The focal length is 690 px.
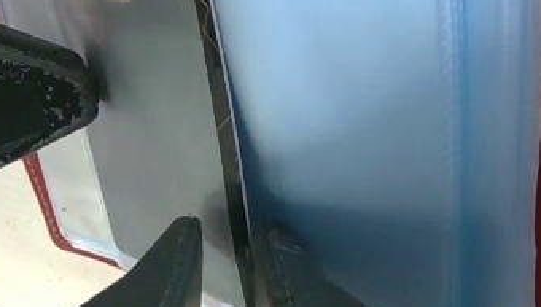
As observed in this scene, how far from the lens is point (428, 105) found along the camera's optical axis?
105 millimetres

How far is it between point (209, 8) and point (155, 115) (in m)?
0.03

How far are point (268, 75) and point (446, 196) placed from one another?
3.8 centimetres

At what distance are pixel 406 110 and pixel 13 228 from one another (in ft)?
0.61

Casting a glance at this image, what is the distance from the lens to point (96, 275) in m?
0.23

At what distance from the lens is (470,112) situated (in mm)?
101

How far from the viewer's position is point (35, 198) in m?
0.22

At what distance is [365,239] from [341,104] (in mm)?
27

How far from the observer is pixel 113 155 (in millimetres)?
170

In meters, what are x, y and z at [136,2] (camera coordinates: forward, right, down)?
(0.139, -0.027, -0.031)

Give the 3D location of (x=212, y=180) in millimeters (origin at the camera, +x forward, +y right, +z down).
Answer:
(148, -13, 6)

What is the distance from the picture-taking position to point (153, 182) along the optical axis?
0.16m

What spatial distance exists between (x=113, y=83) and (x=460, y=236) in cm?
8.5

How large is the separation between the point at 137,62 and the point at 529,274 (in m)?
0.09

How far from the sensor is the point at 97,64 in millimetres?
158

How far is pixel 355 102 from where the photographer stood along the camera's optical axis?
0.375 ft

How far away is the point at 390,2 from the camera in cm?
10.1

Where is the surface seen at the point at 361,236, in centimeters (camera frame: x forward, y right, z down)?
(12.7, 1.7, 1.5)
